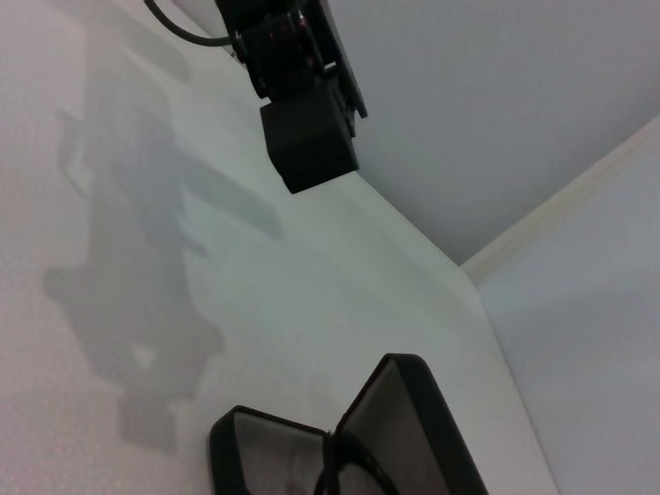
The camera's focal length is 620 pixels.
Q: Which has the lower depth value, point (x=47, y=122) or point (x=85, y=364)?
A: point (x=85, y=364)
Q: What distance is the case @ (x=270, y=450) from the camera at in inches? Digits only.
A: 10.4
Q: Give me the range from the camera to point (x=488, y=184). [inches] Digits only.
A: 27.6
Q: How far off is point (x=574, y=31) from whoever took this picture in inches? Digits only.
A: 23.5
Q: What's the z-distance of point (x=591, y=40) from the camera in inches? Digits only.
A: 23.8
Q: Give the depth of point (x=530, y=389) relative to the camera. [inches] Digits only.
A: 23.3
